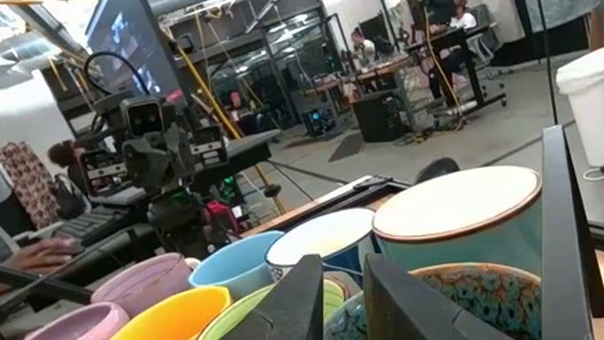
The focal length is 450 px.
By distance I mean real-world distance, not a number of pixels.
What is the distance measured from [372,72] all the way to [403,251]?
4983 mm

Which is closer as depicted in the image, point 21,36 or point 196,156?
point 196,156

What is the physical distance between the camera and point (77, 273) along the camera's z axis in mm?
909

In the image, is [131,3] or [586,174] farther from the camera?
[586,174]

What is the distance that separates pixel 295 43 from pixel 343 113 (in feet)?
3.455

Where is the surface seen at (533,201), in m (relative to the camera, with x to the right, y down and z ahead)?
(0.114, 0.016, 0.218)

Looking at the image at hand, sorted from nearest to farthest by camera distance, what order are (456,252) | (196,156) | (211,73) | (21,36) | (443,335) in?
(443,335) < (456,252) < (196,156) < (21,36) < (211,73)

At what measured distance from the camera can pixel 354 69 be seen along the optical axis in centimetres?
543.0

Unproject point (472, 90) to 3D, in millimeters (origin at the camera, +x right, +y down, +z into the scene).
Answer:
(1927, -895, 5057)

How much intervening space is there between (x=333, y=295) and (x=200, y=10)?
5695mm

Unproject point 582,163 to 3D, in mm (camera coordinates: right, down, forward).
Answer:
(1900, -46, 2984)

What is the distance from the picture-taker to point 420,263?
0.232m

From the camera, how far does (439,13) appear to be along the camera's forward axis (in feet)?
15.929

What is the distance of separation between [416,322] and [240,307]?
0.706ft

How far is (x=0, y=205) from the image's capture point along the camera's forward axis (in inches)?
150.82

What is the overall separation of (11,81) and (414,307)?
18.360 ft

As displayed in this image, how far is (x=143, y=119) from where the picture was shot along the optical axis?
59.0 centimetres

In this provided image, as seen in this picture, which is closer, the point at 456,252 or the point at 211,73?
the point at 456,252

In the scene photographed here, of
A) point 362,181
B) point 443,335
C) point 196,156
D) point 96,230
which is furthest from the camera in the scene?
point 96,230

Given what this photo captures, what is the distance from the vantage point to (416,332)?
6.7 centimetres

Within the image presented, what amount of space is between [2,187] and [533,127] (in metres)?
4.652

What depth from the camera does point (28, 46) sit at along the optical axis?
15.222 feet

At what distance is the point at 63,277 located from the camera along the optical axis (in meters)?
0.887
